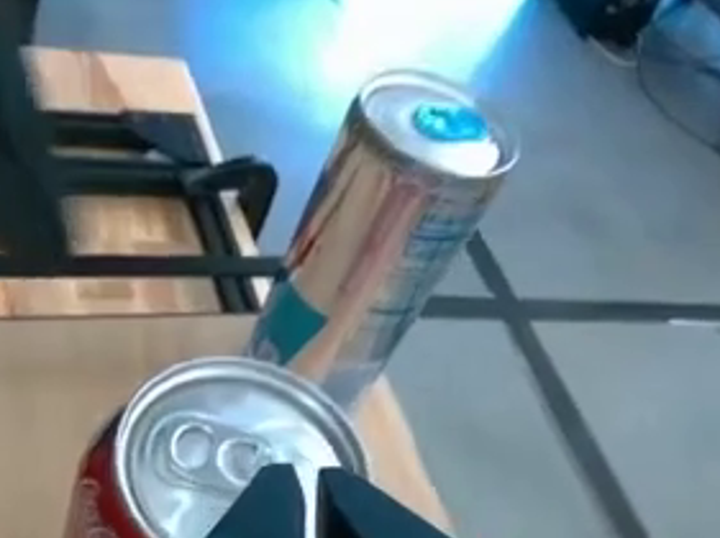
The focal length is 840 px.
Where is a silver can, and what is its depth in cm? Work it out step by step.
Pixel: (424, 154)
Endpoints: (310, 196), (445, 270)
Span in the image = sqrt((445 - 310)^2 + (270 - 196)^2) = 154 px
Real span: about 4.9 cm
Depth = focal length * real span / span in the image = 840 * 4.9 / 154 = 26.7 cm
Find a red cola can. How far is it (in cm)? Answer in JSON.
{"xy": [226, 416], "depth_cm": 17.7}
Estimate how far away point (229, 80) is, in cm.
238.4
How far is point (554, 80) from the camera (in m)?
2.918
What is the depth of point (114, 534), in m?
0.160
